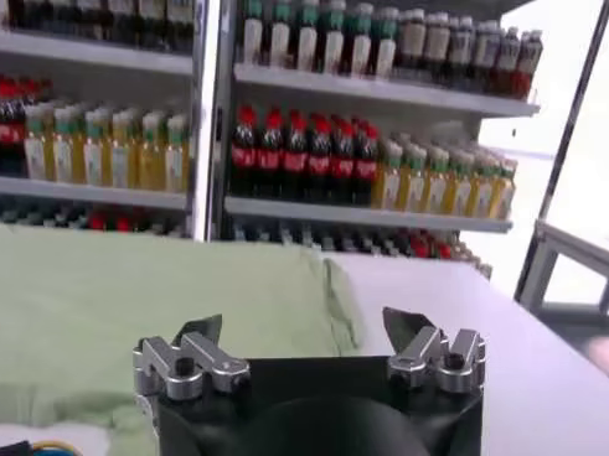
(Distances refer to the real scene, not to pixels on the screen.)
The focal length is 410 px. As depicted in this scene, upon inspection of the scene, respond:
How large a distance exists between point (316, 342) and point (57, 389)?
0.190 m

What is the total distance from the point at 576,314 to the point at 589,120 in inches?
35.35

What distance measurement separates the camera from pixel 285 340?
1.104 feet

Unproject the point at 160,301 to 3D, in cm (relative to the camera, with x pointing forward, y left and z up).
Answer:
(36.3, 12.8, -6.6)

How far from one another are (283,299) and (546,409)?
0.226 meters

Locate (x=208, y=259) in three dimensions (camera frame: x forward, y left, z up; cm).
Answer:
(43.9, 10.3, -3.4)

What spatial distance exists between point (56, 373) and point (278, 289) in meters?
0.197

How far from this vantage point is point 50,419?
24.6 cm

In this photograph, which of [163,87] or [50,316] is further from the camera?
[163,87]

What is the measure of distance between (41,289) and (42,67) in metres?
0.616

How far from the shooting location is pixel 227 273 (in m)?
0.420

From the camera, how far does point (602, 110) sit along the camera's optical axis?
1.920 m

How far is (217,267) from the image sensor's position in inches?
16.85

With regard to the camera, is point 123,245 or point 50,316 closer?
point 50,316

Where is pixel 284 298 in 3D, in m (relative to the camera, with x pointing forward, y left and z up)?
(0.392, 0.019, -0.067)

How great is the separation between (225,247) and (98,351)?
193 mm

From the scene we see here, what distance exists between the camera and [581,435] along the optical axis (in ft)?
0.931

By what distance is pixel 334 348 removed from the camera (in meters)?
0.336

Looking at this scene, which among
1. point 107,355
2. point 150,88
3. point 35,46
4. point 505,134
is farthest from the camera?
point 505,134

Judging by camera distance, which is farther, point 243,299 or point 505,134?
point 505,134

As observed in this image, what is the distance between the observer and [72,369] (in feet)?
0.925

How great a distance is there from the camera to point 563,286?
77.12 inches

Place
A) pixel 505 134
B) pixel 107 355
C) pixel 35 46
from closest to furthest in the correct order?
pixel 107 355 < pixel 35 46 < pixel 505 134
